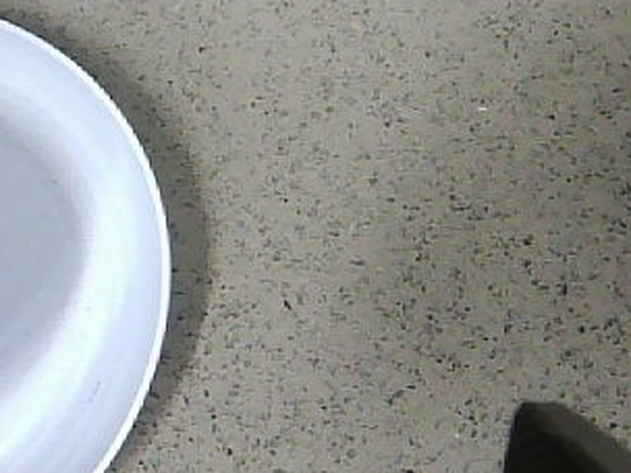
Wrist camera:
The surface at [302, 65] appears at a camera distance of forty-one centimetres.
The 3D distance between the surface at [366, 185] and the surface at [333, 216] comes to two centimetres.
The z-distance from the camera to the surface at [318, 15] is forty-two centimetres.
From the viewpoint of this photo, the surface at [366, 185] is thirty-nine centimetres away.
